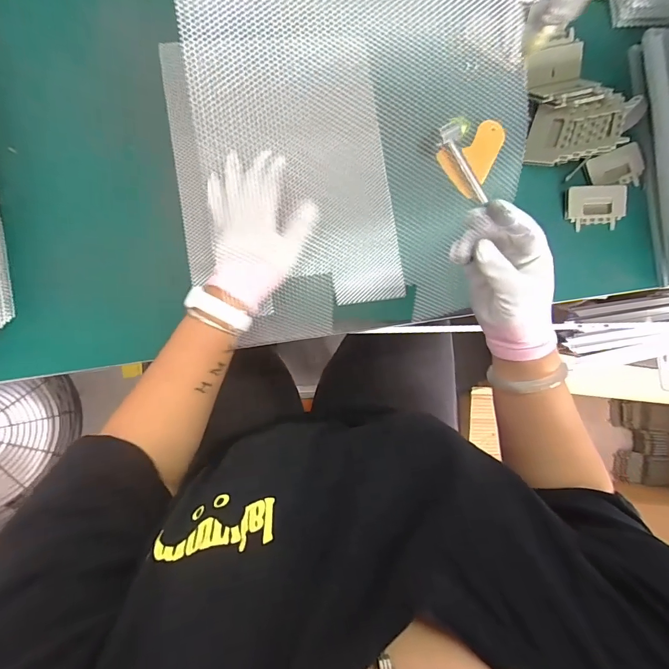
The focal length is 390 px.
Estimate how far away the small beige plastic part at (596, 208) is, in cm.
51.3
